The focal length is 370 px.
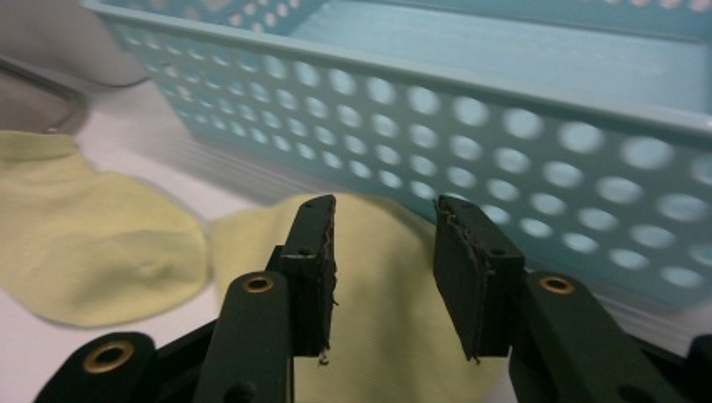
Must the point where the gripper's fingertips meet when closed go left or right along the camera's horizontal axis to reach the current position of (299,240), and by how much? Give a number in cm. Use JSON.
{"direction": "left", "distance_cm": 2.1}

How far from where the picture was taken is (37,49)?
27.7 cm

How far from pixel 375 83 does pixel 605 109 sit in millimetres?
65

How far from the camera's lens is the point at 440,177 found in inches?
5.52

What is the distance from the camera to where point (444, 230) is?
95 mm

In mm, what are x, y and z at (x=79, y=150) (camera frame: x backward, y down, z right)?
(-237, -33, -180)

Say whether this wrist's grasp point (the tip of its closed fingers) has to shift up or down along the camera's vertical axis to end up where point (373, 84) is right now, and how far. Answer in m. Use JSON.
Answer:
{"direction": "up", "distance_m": 0.045}

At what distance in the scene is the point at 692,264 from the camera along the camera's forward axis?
0.112 m

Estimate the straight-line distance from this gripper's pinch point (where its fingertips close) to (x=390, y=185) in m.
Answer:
0.052

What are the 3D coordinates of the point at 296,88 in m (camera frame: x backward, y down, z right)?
(-0.142, -0.044, -0.023)

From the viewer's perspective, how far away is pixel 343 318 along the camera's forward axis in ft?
0.366

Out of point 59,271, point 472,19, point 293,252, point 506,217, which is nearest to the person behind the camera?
point 293,252

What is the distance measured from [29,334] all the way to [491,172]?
0.673 feet

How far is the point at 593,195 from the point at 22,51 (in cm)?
40.5

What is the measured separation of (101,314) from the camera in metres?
0.158

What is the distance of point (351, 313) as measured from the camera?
11.4 centimetres

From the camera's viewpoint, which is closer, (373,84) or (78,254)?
(373,84)

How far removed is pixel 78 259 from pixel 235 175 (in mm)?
86

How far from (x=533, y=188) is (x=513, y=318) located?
0.062 metres

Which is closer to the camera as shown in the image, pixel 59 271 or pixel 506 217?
pixel 506 217

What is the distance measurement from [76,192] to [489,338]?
230 millimetres

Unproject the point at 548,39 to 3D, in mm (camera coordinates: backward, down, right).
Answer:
(-243, -109, 130)

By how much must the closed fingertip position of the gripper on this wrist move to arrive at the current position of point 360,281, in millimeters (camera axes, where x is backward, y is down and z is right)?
(-7, 20, -7)

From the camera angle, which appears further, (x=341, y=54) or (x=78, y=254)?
(x=78, y=254)

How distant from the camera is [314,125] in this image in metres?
0.156

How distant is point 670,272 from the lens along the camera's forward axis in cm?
11.9

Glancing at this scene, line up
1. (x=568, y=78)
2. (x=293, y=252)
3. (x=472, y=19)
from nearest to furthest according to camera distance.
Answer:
(x=293, y=252)
(x=568, y=78)
(x=472, y=19)
